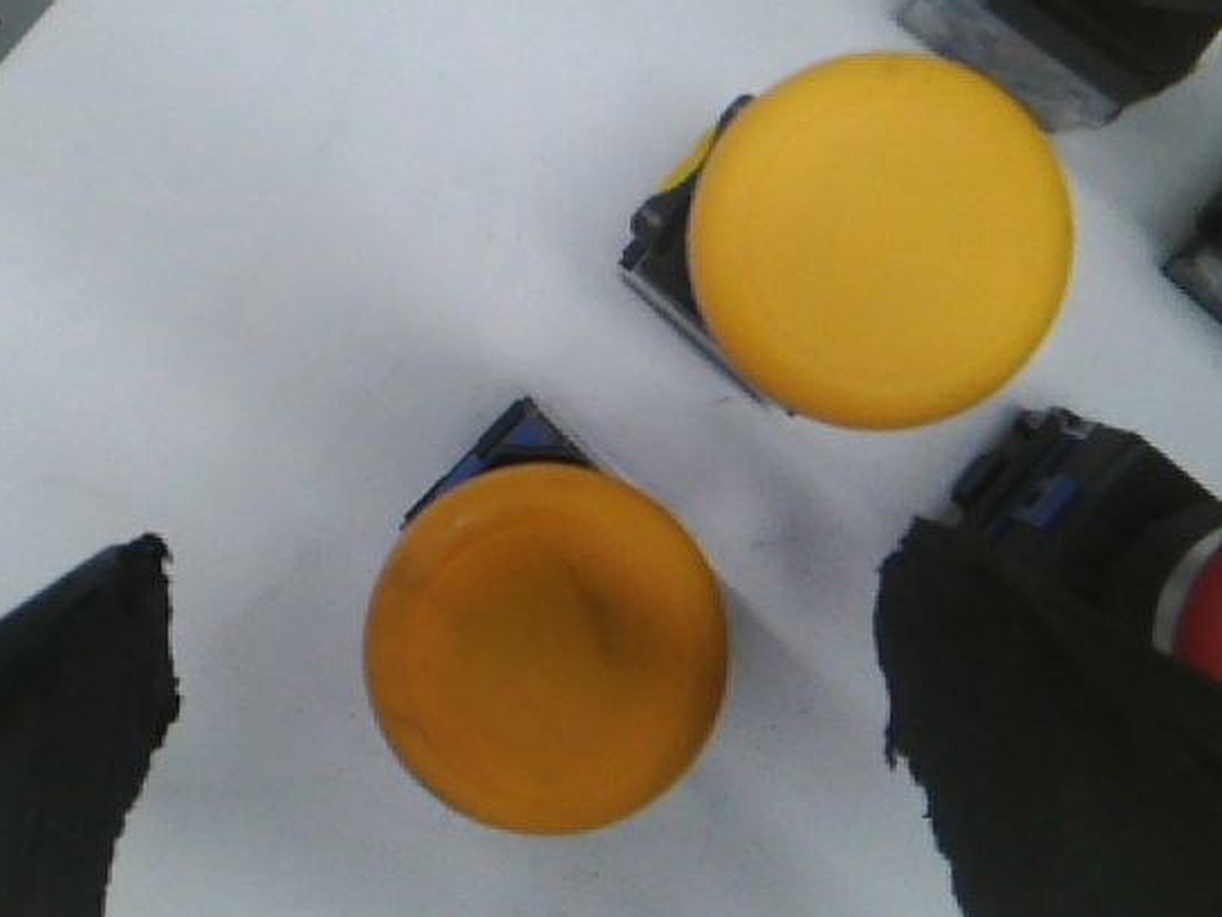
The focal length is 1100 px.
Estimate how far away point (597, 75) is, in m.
0.185
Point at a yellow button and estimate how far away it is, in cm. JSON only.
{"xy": [548, 649], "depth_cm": 11.3}
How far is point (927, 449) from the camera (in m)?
0.186
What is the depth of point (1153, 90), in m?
0.154
